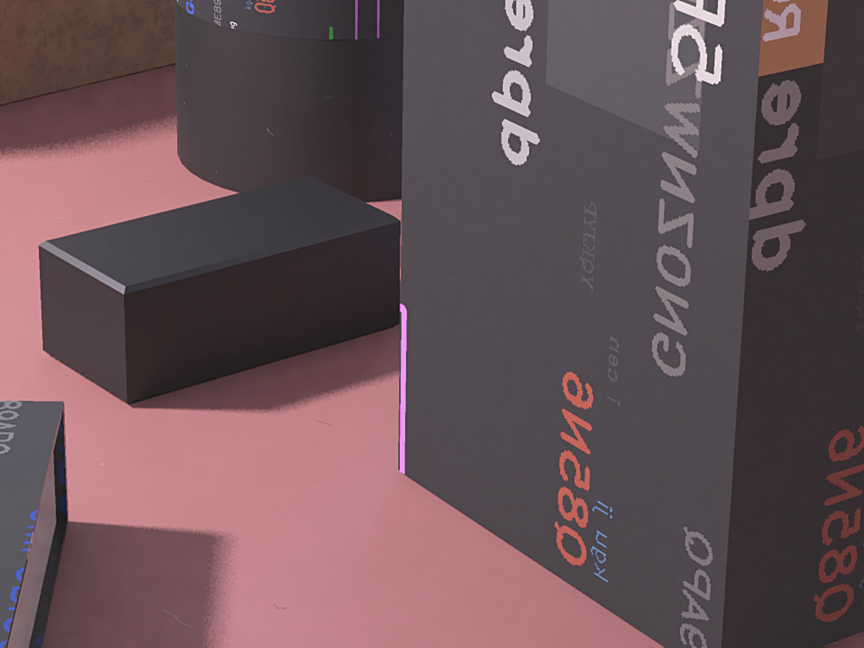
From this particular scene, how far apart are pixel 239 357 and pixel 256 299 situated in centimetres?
1.2

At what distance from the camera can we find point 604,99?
442mm

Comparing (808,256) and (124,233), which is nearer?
(808,256)

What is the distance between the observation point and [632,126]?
438 millimetres

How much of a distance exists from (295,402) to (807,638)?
13.1 cm

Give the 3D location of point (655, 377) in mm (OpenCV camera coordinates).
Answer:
(36, 9, 447)

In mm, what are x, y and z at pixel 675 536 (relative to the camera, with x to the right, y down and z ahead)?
(39, 34, 452)

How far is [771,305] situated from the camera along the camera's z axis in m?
0.43

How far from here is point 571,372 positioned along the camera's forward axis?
0.47m

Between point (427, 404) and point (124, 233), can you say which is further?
point (124, 233)

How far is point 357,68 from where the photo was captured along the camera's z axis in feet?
2.10

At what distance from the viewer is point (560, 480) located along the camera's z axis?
0.48 metres

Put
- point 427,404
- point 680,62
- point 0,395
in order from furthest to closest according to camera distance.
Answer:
point 0,395, point 427,404, point 680,62

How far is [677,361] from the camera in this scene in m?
0.44

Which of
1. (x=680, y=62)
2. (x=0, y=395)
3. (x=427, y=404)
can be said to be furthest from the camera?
(x=0, y=395)

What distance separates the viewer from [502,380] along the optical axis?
48.4cm

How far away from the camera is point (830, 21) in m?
0.41

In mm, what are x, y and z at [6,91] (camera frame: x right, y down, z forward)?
(-109, -59, 711)

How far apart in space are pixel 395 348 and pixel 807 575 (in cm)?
14.3

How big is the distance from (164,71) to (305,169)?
0.348ft

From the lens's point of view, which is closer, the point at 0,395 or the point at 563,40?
the point at 563,40

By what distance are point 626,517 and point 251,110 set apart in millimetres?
215

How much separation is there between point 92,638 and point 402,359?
3.30 inches
